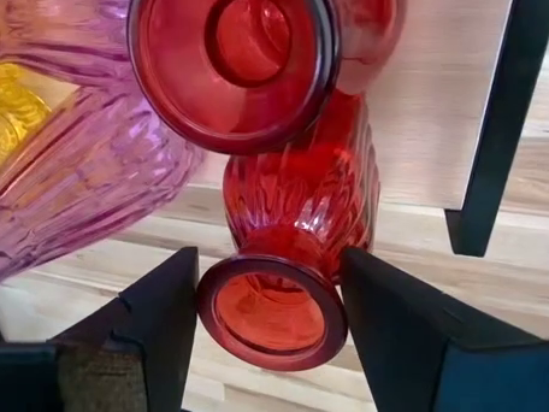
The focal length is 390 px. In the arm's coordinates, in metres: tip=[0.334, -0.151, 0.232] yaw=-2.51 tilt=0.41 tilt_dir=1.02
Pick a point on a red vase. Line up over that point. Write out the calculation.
Red vase: pixel (299, 189)
Going straight down, the gripper lands at: (274, 262)
Offset right in the picture ≈ 0.004 m
Offset up in the picture ≈ 0.019 m
Picture right, in the arm's axes = (cos(yaw), sin(yaw)) = (cos(-2.51), sin(-2.51)) = (-0.807, -0.590)
Picture up, in the arm's axes = (-sin(yaw), cos(yaw)) = (0.590, -0.807)
Move = offset right · picture right + offset up · picture up = 0.004 · (-0.807, -0.590) + 0.019 · (0.590, -0.807) = (0.008, -0.018) m
Goal = tip + move = (0.334, -0.151) + (0.008, -0.018) = (0.342, -0.169) m
Distance to move = √(0.008² + (-0.018)²) = 0.01970 m
Lined up before the move (within 0.02 m)? 0.01970 < 0.02, so yes
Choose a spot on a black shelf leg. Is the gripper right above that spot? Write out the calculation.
Black shelf leg: pixel (500, 121)
Going straight down, the gripper lands at: (274, 262)
Offset right in the picture ≈ 0.057 m
Offset up in the picture ≈ 0.029 m
Picture right, in the arm's axes = (cos(yaw), sin(yaw)) = (cos(-2.51), sin(-2.51)) = (-0.807, -0.590)
Picture up, in the arm's axes = (-sin(yaw), cos(yaw)) = (0.590, -0.807)
Move = offset right · picture right + offset up · picture up = 0.057 · (-0.807, -0.590) + 0.029 · (0.590, -0.807) = (-0.029, -0.057) m
Goal = tip + move = (0.334, -0.151) + (-0.029, -0.057) = (0.305, -0.208) m
Distance to move = √((-0.029)² + (-0.057)²) = 0.064 m
Lined up (within 0.02 m)? 0.064 ≥ 0.02, so no
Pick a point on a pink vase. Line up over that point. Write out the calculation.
Pink vase: pixel (96, 171)
Going straight down, the gripper lands at: (274, 262)
Offset right in the picture ≈ -0.077 m
Offset up in the picture ≈ 0.005 m
Picture right, in the arm's axes = (cos(yaw), sin(yaw)) = (cos(-2.51), sin(-2.51)) = (-0.807, -0.590)
Picture up, in the arm's axes = (-sin(yaw), cos(yaw)) = (0.590, -0.807)
Move = offset right · picture right + offset up · picture up = -0.077 · (-0.807, -0.590) + 0.005 · (0.590, -0.807) = (0.065, 0.041) m
Goal = tip + move = (0.334, -0.151) + (0.065, 0.041) = (0.399, -0.110) m
Distance to move = √(0.065² + 0.041²) = 0.077 m
Lined up before the move (within 0.02 m)? 0.077 ≥ 0.02, so no
